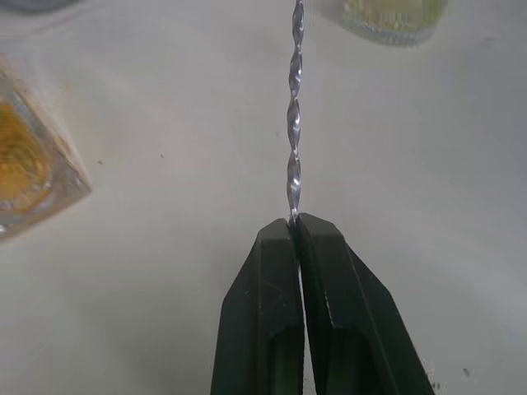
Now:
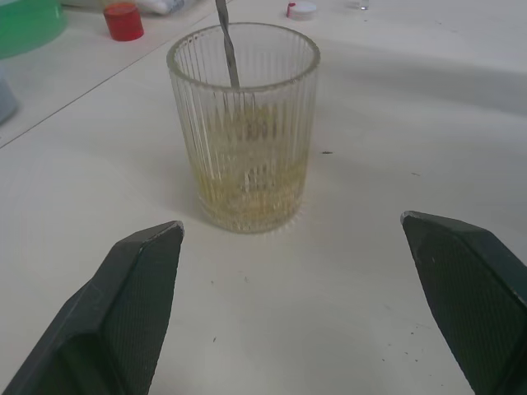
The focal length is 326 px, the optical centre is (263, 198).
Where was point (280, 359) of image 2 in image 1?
[431, 177]
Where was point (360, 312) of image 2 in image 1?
[506, 164]
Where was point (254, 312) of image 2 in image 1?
[408, 142]
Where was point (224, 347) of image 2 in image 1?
[382, 158]
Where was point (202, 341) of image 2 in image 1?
[363, 150]
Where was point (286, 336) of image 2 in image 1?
[436, 164]
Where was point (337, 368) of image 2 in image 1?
[482, 194]
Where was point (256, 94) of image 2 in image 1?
out of view
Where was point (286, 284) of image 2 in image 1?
[437, 130]
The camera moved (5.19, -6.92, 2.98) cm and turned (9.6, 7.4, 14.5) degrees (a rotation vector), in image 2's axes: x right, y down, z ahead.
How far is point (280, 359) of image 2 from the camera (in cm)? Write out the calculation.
Same point in image 1: (431, 177)
Lens distortion: small
Corrected for the turn = (431, 177) rotated by (-9.6, -7.4, -14.5) degrees = (377, 197)
Disparity in y = 197 - 359 = -162 px
Pixels from centre = 197 - 198 = -1 px
Depth = (focal length * move down - pixels from centre * move ahead) / disparity = (326 * (-6.92) - (-1) * 2.98) / (-162) = (-2255.92 - (-2.98)) / (-162) = -2252.94 / (-162) = 13.9 cm
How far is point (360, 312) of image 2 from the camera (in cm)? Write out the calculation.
Same point in image 1: (506, 164)
Lens distortion: too large to triangulate
Depth by eye ~ 14.9 cm
